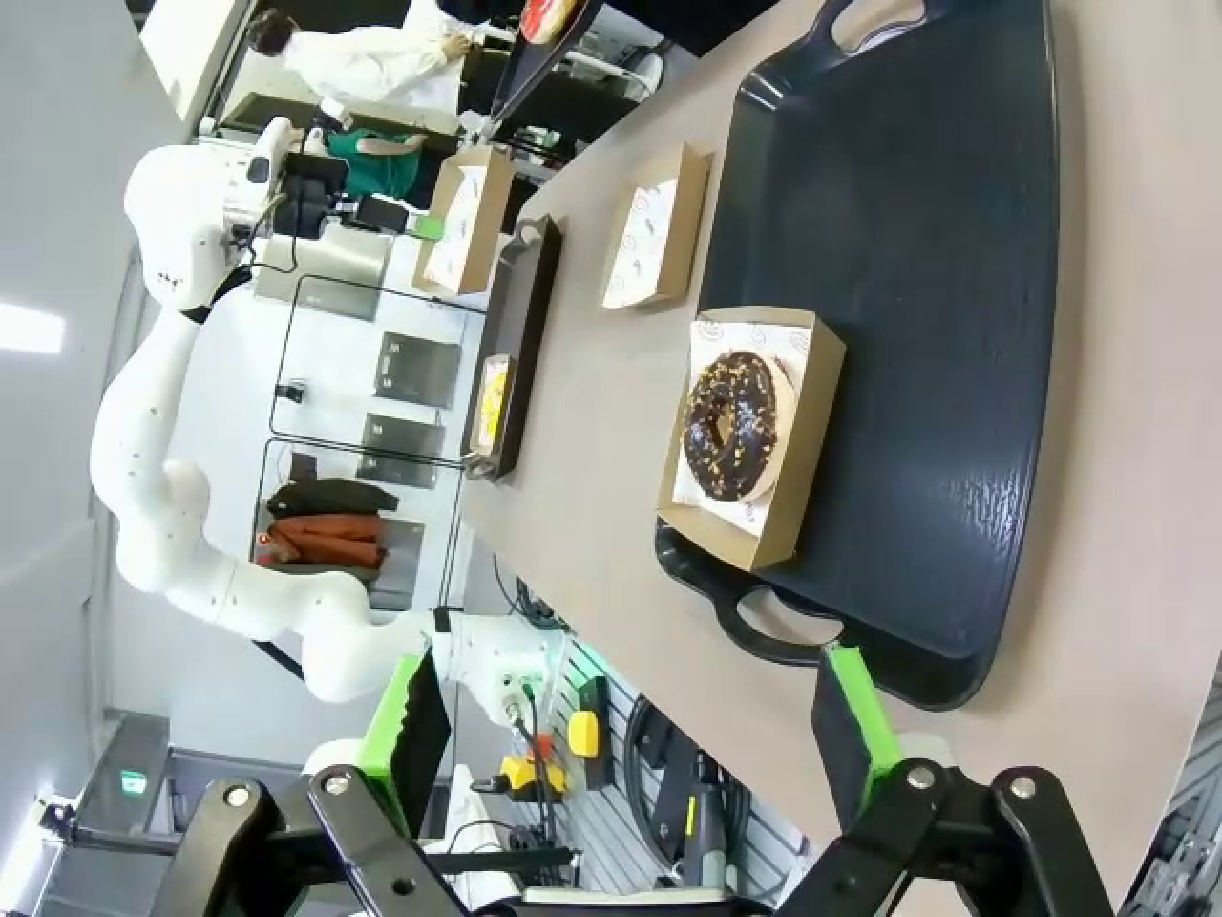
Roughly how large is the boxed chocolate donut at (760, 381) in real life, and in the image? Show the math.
True size: about 15.0 cm
Edge pixels: (718, 556), (775, 308)
Size in pixels = sqrt((775 - 718)^2 + (556 - 308)^2) = 254 px
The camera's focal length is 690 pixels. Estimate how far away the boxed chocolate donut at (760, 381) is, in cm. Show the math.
Distance from the camera = focal length * true size / size in pixels = 690 * 15.0 / 254 = 40.7 cm
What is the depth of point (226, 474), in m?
4.007
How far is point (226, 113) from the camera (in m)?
4.045
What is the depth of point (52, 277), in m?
2.323
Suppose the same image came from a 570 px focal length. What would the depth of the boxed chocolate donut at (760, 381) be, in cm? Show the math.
Distance from the camera = focal length * true size / size in pixels = 570 * 15.0 / 254 = 33.7 cm
